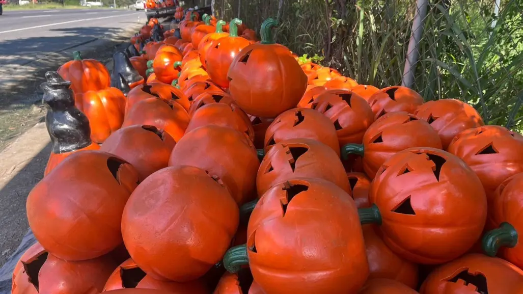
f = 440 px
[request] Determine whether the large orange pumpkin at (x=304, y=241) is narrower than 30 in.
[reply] Yep
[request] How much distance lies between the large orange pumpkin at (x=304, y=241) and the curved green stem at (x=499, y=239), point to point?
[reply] 21.6 in
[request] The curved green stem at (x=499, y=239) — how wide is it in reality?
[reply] 2.1 in
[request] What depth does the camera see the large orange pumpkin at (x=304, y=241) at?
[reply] 40.1 in
